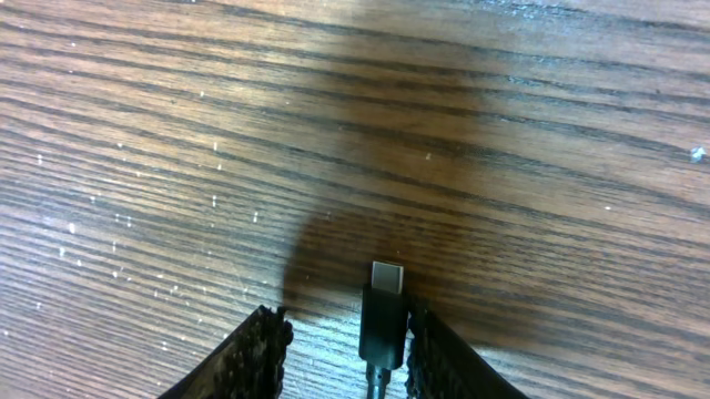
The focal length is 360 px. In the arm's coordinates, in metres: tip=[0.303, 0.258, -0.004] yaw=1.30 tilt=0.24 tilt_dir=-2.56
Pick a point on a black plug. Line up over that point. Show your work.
Black plug: at (383, 317)
Spot straight below the gripper: (350, 330)
Error right in the image ≈ 0.008 m
Error up in the image ≈ 0.006 m
Image right, in the arm's axes = (cos(yaw), sin(yaw)) = (cos(1.30), sin(1.30)) = (0.267, 0.964)
Image up, in the arm's axes = (-sin(yaw), cos(yaw)) = (-0.964, 0.267)
Move = error right × image right + error up × image up = 0.008 × (0.267, 0.964) + 0.006 × (-0.964, 0.267) = (-0.004, 0.009) m
Target = tip + move = (0.303, 0.258) + (-0.004, 0.009) = (0.299, 0.267) m
Length of the move = √((-0.004)² + 0.009²) = 0.010 m
Lined up before moving (within 0.02 m)? 0.010 < 0.02, so yes
